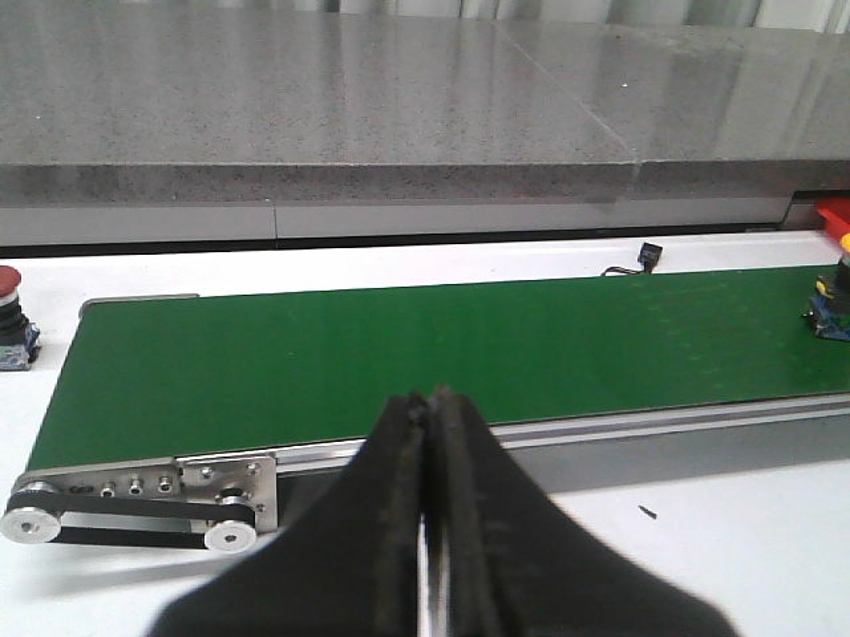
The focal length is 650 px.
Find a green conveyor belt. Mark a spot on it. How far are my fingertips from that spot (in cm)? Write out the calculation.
Where the fingertips would meet: pixel (423, 477), depth ≈ 11.6 cm
Green conveyor belt: pixel (173, 377), depth ≈ 40.9 cm
Forward = object depth − fingertip depth = 40.9 − 11.6 = 29.3 cm
Right of the fingertips ≈ -15.7 cm
Down from the fingertips ≈ 2.1 cm
Straight-line distance = √(forward² + right² + down²) = √(29.3² + (-15.7)² + 2.1²) = 33.3 cm
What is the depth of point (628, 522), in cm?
43.7
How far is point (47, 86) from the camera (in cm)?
72.3
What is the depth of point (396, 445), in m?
0.091
